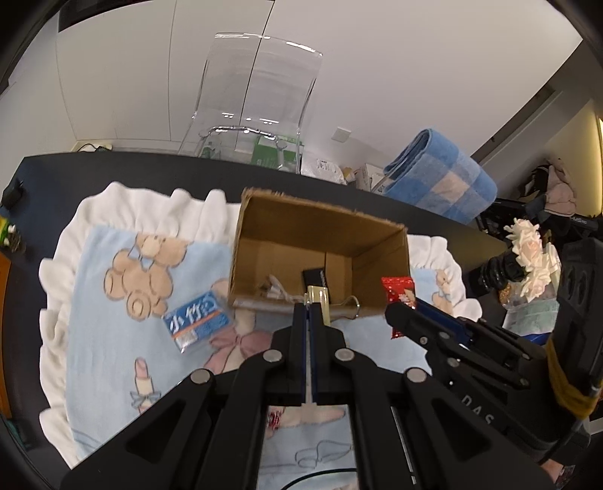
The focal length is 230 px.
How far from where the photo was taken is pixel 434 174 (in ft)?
2.087

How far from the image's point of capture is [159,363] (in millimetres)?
213

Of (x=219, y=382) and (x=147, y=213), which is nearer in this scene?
(x=219, y=382)

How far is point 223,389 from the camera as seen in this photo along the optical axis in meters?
0.065

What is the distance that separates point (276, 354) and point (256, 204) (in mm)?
179

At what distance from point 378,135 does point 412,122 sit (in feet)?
0.702

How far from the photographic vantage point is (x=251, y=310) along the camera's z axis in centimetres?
28.8

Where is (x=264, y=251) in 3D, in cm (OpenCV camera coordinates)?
(-6.2, 0.5, 32.6)

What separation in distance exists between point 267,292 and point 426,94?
1171 millimetres

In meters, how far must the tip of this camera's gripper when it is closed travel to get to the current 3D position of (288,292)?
0.191

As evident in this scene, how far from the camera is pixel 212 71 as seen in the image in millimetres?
697

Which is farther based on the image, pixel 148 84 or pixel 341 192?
pixel 148 84

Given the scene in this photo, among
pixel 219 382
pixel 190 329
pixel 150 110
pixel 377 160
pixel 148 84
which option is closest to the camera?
pixel 219 382

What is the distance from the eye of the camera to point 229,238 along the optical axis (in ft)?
1.036

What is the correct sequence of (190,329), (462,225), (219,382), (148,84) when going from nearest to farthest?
1. (219,382)
2. (190,329)
3. (462,225)
4. (148,84)

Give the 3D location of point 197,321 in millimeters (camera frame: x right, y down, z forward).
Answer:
(-129, 86, 237)

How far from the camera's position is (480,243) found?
61.7 centimetres

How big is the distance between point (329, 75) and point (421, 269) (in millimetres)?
903

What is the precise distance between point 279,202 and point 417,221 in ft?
1.355

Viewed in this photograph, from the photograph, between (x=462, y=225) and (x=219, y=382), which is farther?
(x=462, y=225)

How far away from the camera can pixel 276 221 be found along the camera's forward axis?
10.48 inches

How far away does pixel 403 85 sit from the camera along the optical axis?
82.2 centimetres

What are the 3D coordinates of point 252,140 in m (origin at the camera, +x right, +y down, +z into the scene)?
(-0.250, -0.478, 0.932)

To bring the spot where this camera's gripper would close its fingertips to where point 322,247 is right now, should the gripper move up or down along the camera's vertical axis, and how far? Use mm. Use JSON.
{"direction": "up", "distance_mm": 35}

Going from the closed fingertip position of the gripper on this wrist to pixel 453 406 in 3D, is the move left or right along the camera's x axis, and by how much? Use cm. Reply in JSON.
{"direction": "right", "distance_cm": 4.5}

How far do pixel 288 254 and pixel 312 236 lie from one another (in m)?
0.054

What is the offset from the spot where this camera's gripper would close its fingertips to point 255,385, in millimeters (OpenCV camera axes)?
(-16, 8, -69)
